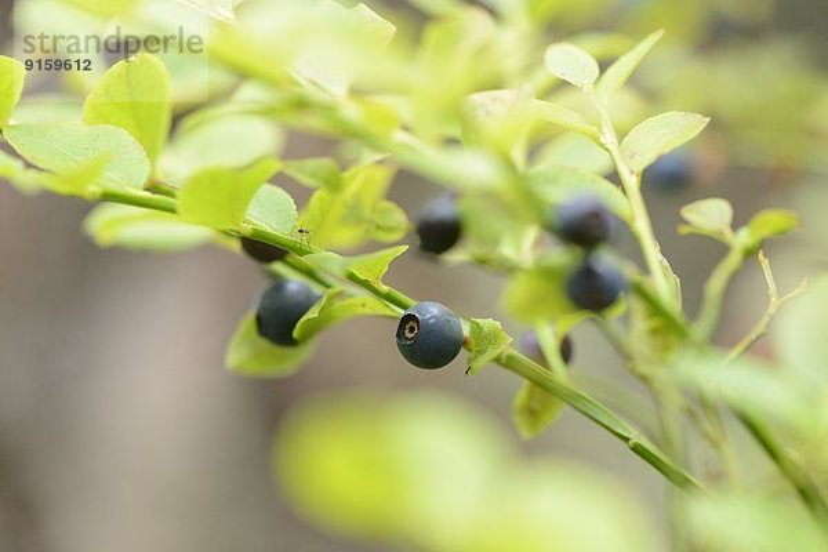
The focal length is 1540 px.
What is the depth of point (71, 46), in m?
0.230
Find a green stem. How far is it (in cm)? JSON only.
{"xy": [507, 358], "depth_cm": 17.1}
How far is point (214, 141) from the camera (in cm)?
22.4
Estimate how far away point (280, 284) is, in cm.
18.6
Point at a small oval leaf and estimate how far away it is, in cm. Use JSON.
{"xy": [660, 137], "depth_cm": 16.9}
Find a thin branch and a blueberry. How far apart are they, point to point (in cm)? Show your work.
Thin branch: pixel (767, 312), depth ≈ 17.4 cm
Blueberry: pixel (429, 336), depth ≈ 17.1 cm
Offset across the image ≈ 3.8 cm
Depth offset = 17.4 - 17.1 = 0.3 cm
Distance = √(offset across the image² + depth offset²) = √(3.8² + 0.3²) = 3.8 cm
